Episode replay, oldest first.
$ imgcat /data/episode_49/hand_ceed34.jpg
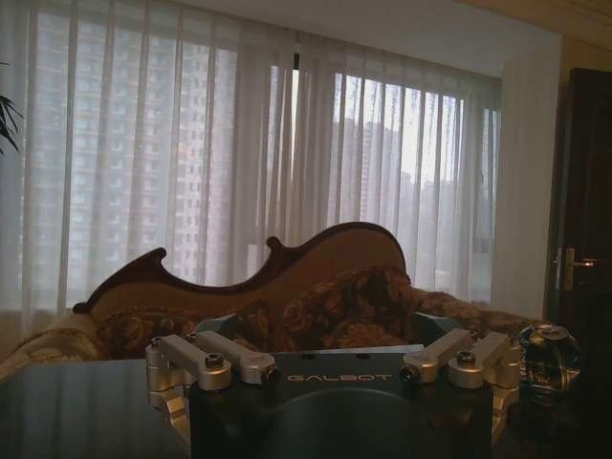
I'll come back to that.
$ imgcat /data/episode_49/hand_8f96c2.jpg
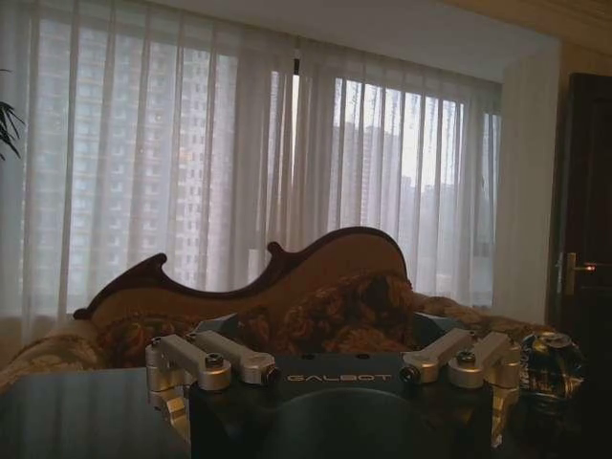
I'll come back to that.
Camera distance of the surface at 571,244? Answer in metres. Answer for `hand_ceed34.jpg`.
2.12
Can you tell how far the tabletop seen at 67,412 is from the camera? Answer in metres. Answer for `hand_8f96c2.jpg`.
0.45
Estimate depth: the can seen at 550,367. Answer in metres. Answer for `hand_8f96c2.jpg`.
0.59
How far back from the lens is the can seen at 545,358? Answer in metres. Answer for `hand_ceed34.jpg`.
0.59
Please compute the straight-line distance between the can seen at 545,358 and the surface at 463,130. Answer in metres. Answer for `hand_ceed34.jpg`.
2.93
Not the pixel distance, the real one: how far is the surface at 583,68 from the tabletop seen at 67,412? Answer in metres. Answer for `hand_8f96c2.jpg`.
2.96
